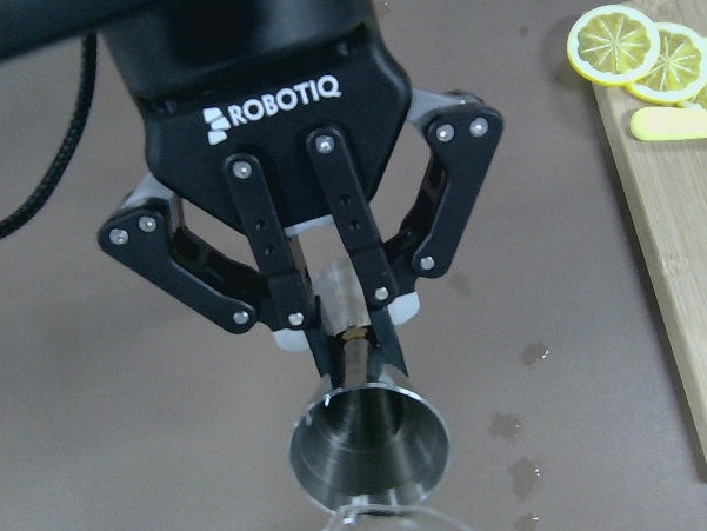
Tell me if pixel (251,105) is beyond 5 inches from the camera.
yes
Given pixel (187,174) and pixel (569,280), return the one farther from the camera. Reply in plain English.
My answer is pixel (569,280).
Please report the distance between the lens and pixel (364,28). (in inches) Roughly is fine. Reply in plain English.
Its depth is about 6 inches.
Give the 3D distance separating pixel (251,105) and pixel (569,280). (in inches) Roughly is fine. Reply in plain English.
I get 11 inches.
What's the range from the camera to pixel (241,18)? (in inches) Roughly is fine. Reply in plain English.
The depth is 5 inches.
